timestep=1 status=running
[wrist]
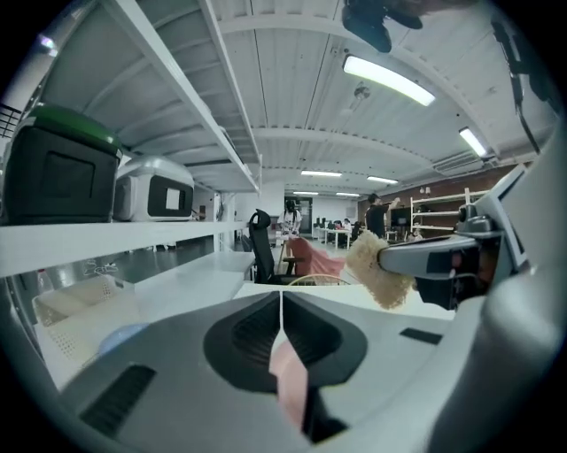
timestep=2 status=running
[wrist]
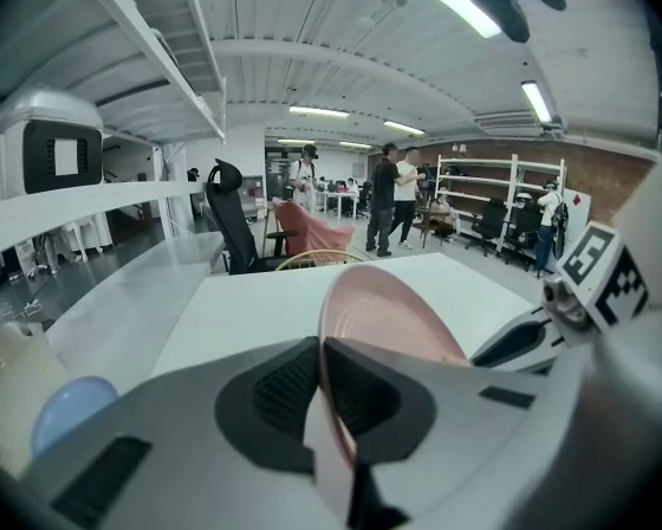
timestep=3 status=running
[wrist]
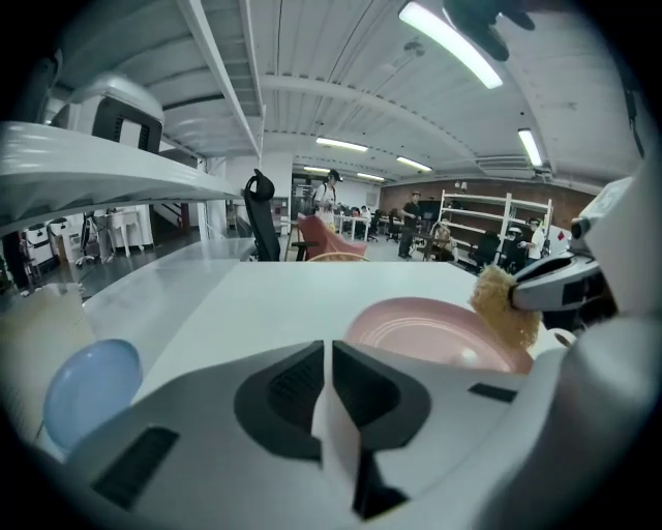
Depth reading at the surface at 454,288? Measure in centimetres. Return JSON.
{"estimate_cm": 37}

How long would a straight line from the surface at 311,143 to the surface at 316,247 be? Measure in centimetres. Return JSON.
{"estimate_cm": 390}

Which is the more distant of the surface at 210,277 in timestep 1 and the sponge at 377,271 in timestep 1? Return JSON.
{"estimate": "surface at 210,277 in timestep 1"}

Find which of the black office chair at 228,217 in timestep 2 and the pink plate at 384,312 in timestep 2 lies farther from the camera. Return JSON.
{"estimate": "black office chair"}

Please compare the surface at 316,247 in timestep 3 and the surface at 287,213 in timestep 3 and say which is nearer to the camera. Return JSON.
{"estimate": "surface at 316,247 in timestep 3"}

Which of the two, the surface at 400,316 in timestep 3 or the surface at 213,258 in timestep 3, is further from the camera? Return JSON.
{"estimate": "surface at 213,258 in timestep 3"}

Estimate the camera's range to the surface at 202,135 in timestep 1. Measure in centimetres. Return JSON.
{"estimate_cm": 49}

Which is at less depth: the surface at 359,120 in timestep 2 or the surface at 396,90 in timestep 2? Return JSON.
{"estimate": "surface at 396,90 in timestep 2"}

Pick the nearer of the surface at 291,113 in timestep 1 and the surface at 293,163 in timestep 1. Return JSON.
{"estimate": "surface at 291,113 in timestep 1"}

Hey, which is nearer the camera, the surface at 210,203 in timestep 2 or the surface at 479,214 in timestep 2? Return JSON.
{"estimate": "surface at 210,203 in timestep 2"}

